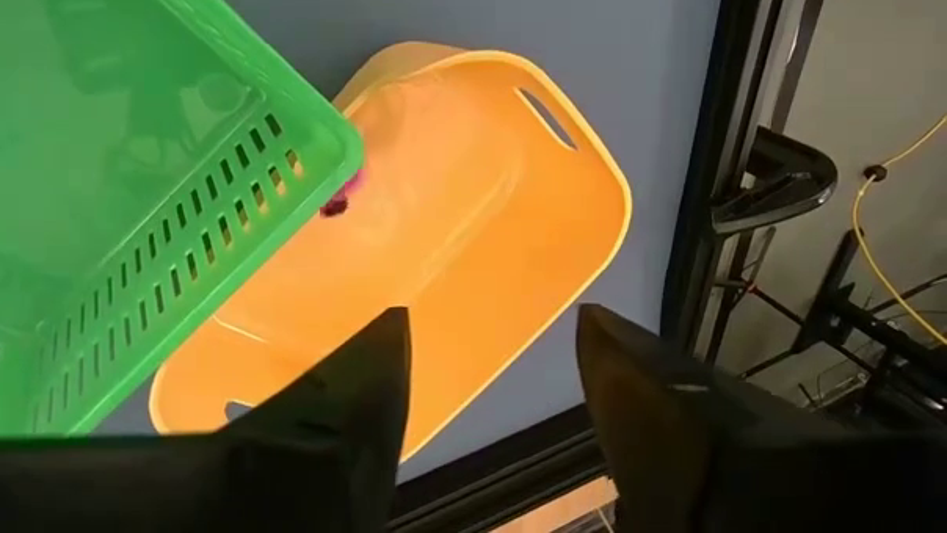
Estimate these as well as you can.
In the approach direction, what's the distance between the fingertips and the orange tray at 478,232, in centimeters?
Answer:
11.5 cm in the pointing direction.
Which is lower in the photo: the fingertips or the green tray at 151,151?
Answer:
In the photo, the fingertips appear lower than the green tray at 151,151.
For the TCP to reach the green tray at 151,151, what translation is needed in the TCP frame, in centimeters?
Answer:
10.2 cm to the left, 2.8 cm up and 6.5 cm forward.
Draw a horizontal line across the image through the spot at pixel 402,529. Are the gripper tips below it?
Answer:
No.
